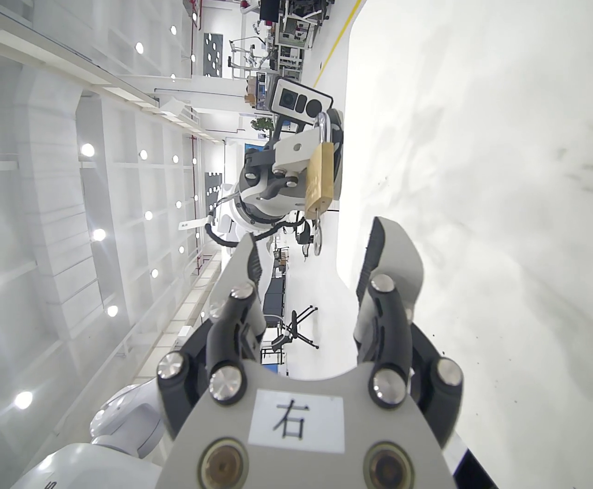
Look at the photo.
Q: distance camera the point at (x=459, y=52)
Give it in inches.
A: 8.0
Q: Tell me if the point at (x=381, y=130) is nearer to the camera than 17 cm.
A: No
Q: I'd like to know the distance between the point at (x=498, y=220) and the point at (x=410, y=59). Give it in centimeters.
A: 24.0
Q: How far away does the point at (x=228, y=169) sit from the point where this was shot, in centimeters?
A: 585.4
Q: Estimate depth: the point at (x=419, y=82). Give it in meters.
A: 0.263
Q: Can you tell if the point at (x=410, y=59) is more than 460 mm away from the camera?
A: No
